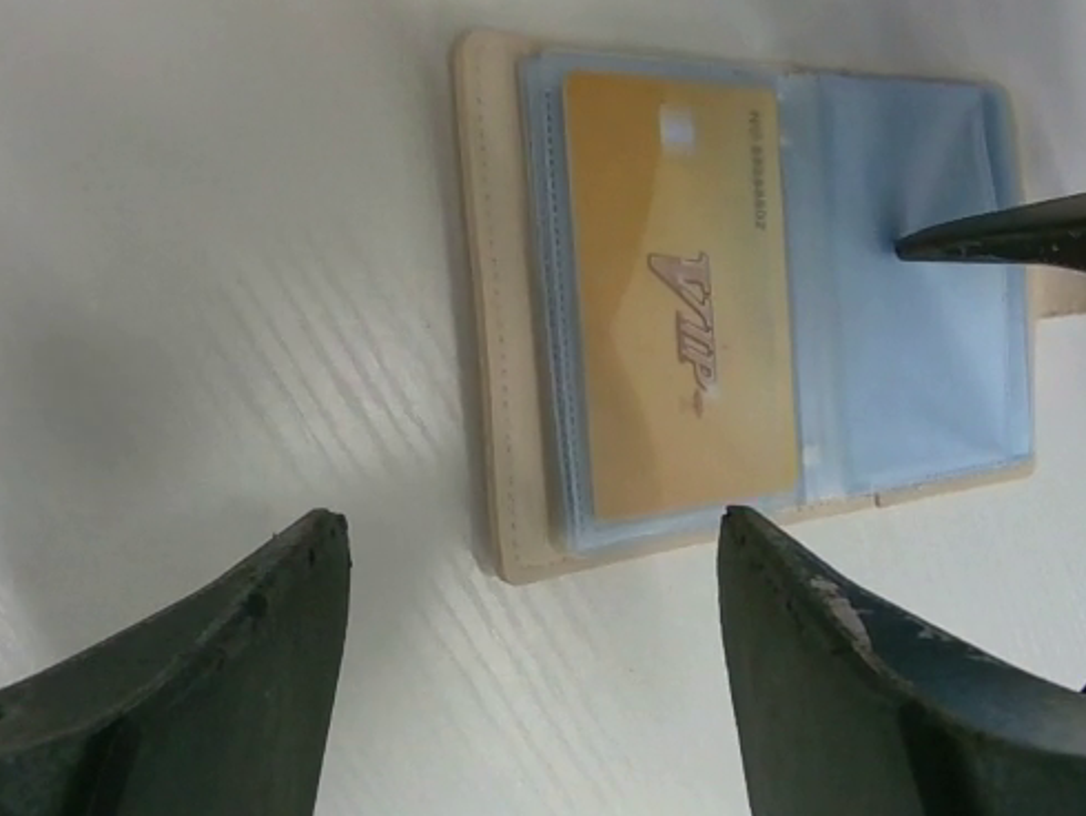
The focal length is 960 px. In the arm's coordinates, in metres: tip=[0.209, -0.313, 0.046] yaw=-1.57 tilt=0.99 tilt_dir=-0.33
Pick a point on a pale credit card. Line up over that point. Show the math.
Pale credit card: pixel (674, 151)
Going straight down, the gripper lands at: (447, 515)
Error right in the picture ≈ 0.045 m
Error up in the picture ≈ 0.073 m
Picture right, in the arm's axes = (cos(yaw), sin(yaw)) = (cos(-1.57), sin(-1.57)) = (0.001, -1.000)
Picture up, in the arm's axes = (-sin(yaw), cos(yaw)) = (1.000, 0.001)
Move = error right × picture right + error up × picture up = 0.045 × (0.001, -1.000) + 0.073 × (1.000, 0.001) = (0.073, -0.045) m
New position = tip + move = (0.209, -0.313) + (0.073, -0.045) = (0.282, -0.358) m
Length of the move = √(0.073² + (-0.045)²) = 0.086 m
Lined up to begin with (within 0.02 m)? 0.086 ≥ 0.02, so no
